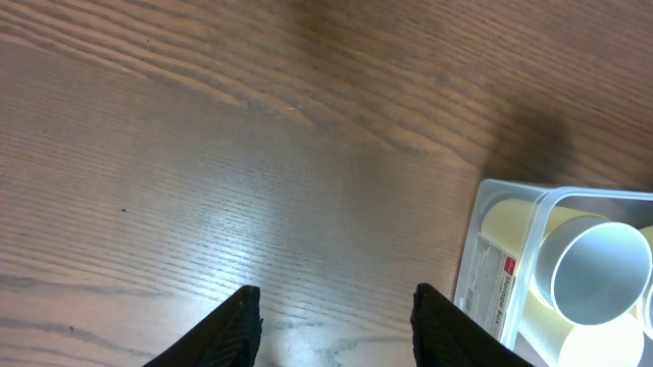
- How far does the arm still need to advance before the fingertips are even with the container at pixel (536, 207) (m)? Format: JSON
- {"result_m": 0.124}
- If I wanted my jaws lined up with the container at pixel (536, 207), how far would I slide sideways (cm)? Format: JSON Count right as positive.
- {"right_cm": 14.2}
